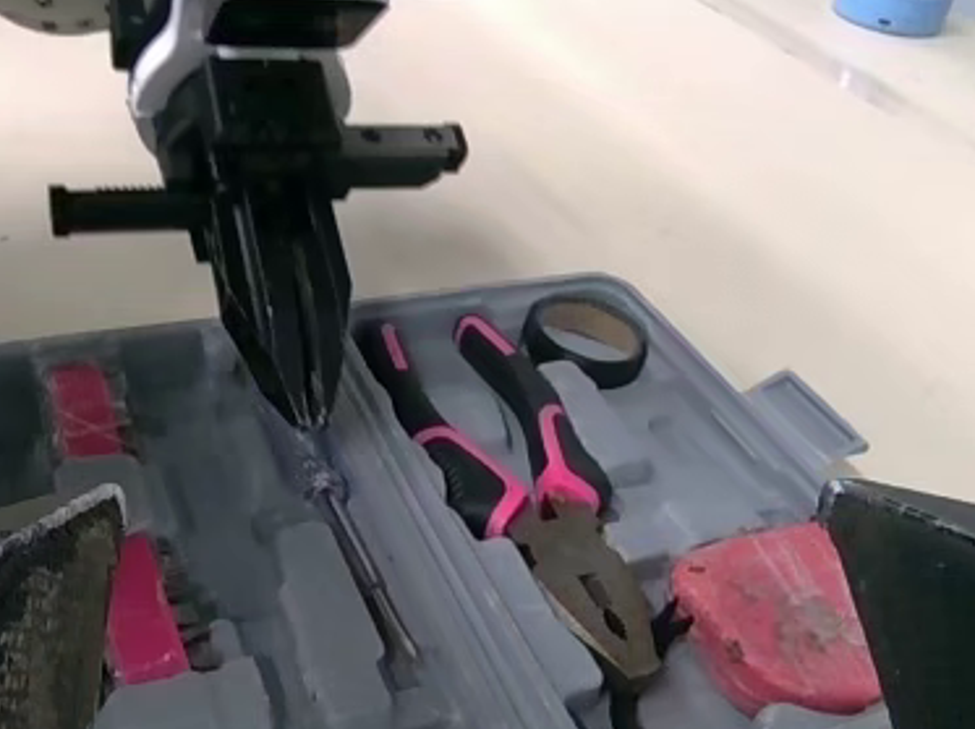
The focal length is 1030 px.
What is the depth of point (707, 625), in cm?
25.6
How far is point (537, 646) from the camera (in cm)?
24.8
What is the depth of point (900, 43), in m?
0.752
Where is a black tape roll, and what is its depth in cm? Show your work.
Pixel: (581, 317)
Opposite edges: (528, 314), (644, 360)
Size in the image = √((644 − 528)² + (360 − 314)²) = 125 px
True size ≈ 4.3 cm
Depth = focal length × true size / size in the image = 1030 × 4.3 / 125 = 35.4 cm
